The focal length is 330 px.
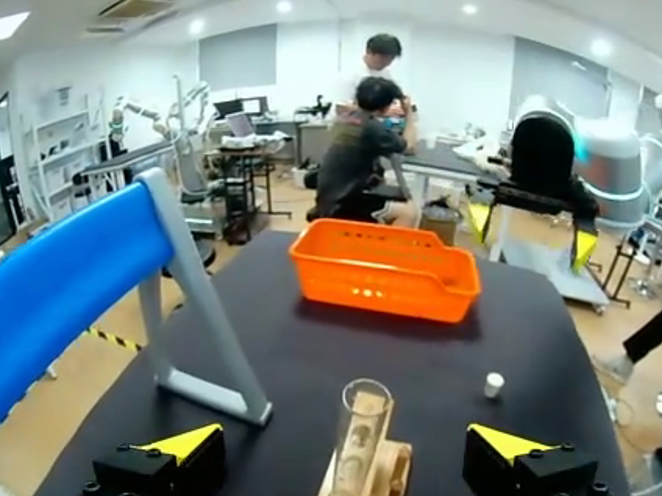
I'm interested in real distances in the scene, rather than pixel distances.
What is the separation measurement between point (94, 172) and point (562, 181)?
10.914 feet

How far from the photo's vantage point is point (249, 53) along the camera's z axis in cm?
498.2

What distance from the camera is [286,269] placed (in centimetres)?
62.9

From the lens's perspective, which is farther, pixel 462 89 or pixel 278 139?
pixel 462 89

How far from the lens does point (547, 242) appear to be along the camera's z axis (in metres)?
2.794

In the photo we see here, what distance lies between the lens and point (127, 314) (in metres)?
1.723

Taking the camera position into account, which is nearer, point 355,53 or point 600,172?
point 600,172

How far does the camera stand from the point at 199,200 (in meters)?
2.600

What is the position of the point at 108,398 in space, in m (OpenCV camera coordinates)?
(-0.303, 0.184, 0.336)

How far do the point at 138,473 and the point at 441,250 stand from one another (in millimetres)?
583

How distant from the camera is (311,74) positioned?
4.932m

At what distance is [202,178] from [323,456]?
278.3 cm

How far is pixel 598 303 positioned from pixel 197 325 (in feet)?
7.821

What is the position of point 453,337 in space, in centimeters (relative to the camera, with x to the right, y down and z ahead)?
(18.3, 12.9, 45.7)

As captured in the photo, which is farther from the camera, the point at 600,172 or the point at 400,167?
the point at 400,167

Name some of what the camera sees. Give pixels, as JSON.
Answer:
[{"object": "tube", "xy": [361, 442]}]

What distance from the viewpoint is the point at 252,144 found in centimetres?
218.4

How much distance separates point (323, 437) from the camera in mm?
310
